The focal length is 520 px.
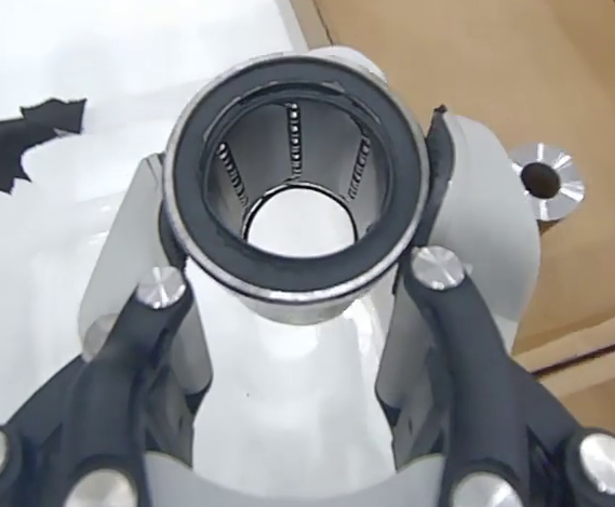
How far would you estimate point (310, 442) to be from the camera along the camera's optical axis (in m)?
0.253

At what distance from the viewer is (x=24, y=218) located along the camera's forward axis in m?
0.273

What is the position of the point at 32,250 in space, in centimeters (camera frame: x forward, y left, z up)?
(27.6, 14.6, 0.2)

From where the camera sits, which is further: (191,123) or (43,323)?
(43,323)

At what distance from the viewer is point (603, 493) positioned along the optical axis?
7.0cm

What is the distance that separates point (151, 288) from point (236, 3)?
0.284 m

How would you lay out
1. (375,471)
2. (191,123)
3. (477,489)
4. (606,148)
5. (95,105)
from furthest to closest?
(606,148) → (375,471) → (95,105) → (191,123) → (477,489)

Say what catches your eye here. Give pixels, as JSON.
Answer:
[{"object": "black end ring", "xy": [296, 179]}]

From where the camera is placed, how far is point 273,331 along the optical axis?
26.5cm

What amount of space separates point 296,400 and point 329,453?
0.027 m

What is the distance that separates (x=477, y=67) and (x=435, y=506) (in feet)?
0.920

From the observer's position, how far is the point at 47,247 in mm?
277

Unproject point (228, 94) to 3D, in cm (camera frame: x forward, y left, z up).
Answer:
(10.9, 1.8, 3.5)

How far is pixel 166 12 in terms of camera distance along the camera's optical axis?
1.040 feet

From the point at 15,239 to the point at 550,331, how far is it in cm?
27.4

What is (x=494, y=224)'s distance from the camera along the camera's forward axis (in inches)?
3.89

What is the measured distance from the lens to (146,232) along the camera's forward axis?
102mm

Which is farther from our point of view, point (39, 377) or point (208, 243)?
point (39, 377)
